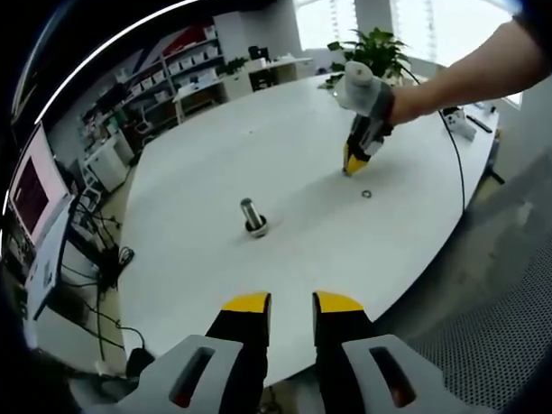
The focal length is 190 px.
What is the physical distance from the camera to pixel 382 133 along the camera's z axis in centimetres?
24.8

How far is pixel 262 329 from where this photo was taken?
7.8 cm

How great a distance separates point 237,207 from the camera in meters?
0.365

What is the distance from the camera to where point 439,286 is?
0.595ft

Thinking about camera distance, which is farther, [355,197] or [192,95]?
[192,95]

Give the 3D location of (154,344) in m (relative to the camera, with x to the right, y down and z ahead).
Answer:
(-0.204, 0.220, 0.203)

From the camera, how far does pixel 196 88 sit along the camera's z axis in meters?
2.291

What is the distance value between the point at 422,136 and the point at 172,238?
69.7 cm

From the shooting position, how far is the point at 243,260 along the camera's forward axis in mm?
285

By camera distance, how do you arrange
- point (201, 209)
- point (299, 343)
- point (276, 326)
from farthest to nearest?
point (201, 209)
point (276, 326)
point (299, 343)

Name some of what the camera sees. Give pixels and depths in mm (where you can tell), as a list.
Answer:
- stud [253,216]: 282 mm
- spare ring [366,194]
- green plant [378,50]

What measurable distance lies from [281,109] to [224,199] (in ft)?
1.612

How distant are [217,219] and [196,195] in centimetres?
11.5

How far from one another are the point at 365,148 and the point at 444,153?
312 millimetres

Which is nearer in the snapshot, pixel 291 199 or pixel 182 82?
pixel 291 199

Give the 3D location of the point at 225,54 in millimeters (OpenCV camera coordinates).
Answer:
(-1304, -3728, 3473)

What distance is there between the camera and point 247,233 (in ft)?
1.042

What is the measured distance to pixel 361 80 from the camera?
187 mm
